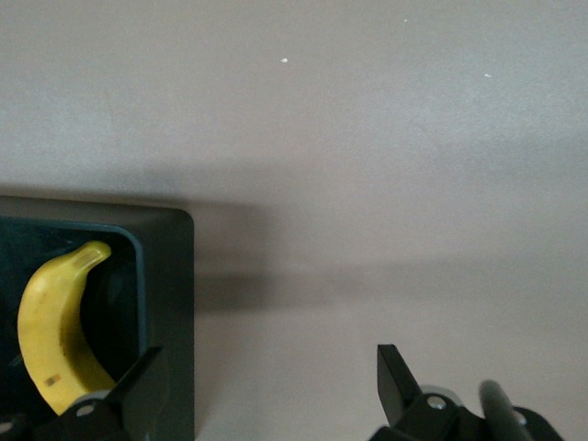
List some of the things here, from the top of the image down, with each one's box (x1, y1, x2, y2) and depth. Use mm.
black plastic box: [0, 197, 195, 441]; 175 mm
yellow banana: [17, 241, 114, 414]; 251 mm

